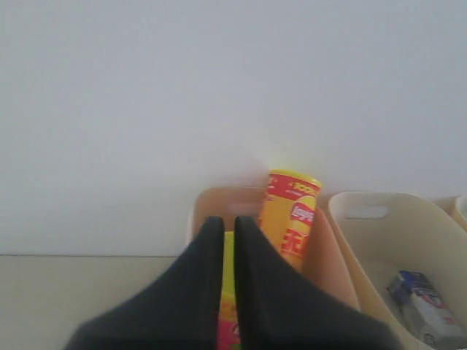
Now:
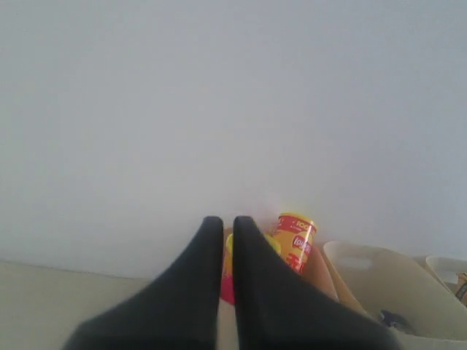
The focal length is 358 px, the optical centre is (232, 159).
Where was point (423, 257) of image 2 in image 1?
[452, 198]
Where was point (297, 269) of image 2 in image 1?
[298, 248]
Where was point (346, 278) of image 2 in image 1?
[356, 230]
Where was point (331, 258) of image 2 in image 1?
[339, 214]
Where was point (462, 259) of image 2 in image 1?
out of view
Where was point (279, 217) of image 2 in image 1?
[270, 175]
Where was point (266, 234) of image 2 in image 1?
[255, 195]
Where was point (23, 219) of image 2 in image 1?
out of view
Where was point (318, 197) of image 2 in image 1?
[322, 146]
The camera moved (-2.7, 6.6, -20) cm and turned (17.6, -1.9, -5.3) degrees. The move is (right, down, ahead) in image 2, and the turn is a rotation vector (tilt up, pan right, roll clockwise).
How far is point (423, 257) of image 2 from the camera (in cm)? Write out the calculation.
Match in image 1: (452, 198)
Lens distortion: small
With the camera's turn undone = (452, 198) rotated by (-17.6, 1.9, 5.3) degrees = (481, 344)
Parallax in y = 344 - 257 = 87 px
Pixels from centre = 344 - 159 = 185 px
Depth = (focal length * move down - pixels from centre * move ahead) / parallax = (358 * 6.6 - 185 * (-20)) / 87 = (2362.8 - (-3700)) / 87 = 6062.8 / 87 = 69.7 cm
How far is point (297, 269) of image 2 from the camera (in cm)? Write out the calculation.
Match in image 1: (298, 248)
Lens distortion: small
With the camera's turn undone = (298, 248) rotated by (-17.6, 1.9, 5.3) degrees = (305, 388)
Parallax in y = 388 - 269 = 119 px
Pixels from centre = 388 - 159 = 229 px
Depth = (focal length * move down - pixels from centre * move ahead) / parallax = (358 * 6.6 - 229 * (-20)) / 119 = (2362.8 - (-4580)) / 119 = 6942.8 / 119 = 58.3 cm
